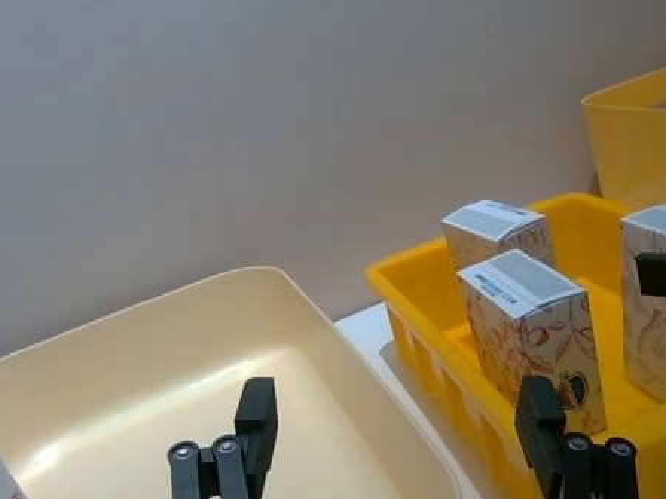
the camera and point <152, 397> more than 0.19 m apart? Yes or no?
yes
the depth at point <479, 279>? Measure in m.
0.278
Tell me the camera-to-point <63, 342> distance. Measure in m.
0.439
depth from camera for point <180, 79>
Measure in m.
0.429
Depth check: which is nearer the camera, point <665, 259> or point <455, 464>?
point <665, 259>
